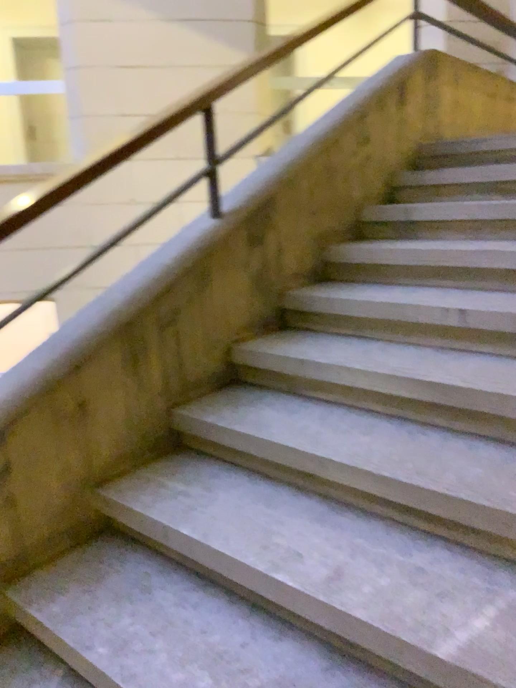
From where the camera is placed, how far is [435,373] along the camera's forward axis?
1.69 meters

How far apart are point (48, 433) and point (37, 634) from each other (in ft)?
1.71

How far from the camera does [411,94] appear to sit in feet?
10.6

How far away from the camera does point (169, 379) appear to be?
2.01 meters

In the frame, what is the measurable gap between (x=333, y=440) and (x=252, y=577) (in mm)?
453

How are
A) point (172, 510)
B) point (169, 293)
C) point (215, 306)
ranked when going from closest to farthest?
point (172, 510)
point (169, 293)
point (215, 306)

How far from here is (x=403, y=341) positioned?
78.5 inches

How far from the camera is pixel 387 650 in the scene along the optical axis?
1.17 m

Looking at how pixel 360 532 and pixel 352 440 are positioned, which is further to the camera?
pixel 352 440

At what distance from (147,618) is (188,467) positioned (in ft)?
1.70

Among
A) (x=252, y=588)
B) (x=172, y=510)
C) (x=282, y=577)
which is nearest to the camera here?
(x=282, y=577)

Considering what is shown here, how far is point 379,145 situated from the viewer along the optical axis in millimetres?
2977

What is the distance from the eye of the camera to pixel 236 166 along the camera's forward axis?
8.23 feet

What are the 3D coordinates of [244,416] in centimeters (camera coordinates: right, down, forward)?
(-4, 26, 185)

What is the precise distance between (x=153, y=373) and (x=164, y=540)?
23.3 inches

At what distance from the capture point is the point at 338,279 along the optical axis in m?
2.56

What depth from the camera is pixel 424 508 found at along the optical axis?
1.41m

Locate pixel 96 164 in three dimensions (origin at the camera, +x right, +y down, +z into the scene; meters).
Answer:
(-0.49, -0.53, 1.78)

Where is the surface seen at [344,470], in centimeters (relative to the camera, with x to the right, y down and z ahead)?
(23, 35, 152)

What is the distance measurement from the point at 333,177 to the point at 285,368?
110cm

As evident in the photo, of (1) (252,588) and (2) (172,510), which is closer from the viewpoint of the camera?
(1) (252,588)

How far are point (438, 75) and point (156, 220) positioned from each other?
2.28 meters

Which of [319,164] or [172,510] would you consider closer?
[172,510]
